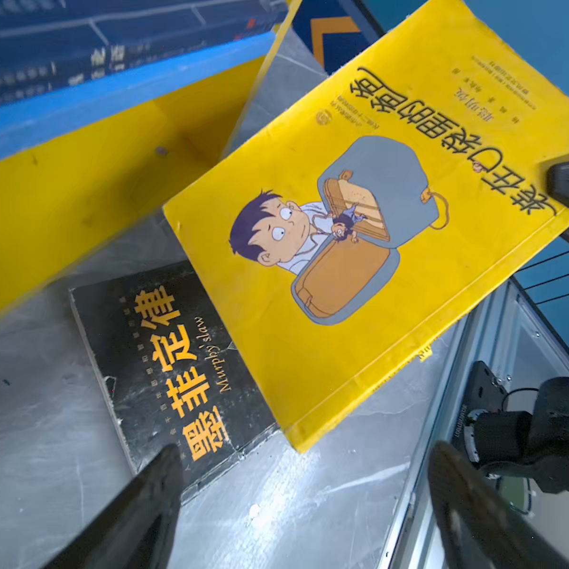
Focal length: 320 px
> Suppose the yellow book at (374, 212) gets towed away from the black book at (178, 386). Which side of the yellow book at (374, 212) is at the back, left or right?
left
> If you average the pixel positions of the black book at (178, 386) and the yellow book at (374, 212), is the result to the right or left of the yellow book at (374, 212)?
left
